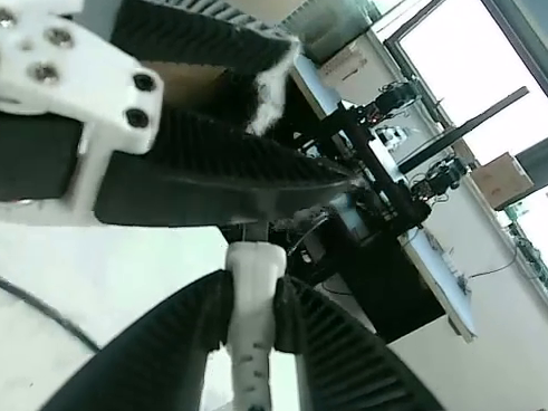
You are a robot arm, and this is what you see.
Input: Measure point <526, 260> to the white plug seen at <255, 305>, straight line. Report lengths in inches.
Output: About 89 inches.
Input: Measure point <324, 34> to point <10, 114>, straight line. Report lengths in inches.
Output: About 71 inches.
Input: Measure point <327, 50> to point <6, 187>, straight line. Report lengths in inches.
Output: About 76 inches.
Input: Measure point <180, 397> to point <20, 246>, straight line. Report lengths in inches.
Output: About 12 inches.
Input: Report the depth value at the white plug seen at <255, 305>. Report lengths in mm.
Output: About 122 millimetres.
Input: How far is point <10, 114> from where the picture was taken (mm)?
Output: About 91 millimetres.
